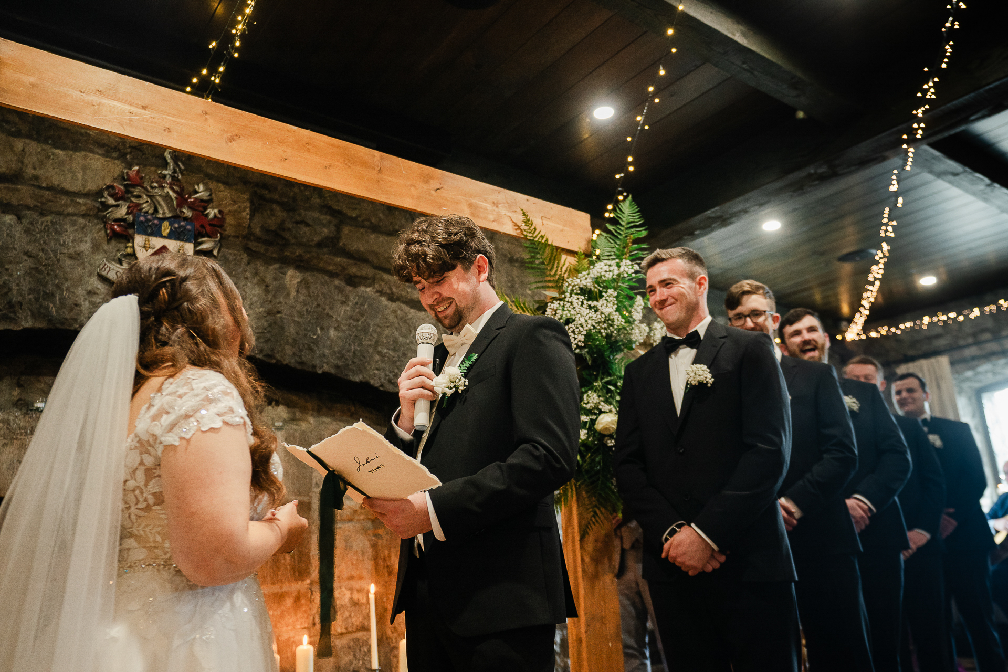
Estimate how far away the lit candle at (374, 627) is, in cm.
228.5
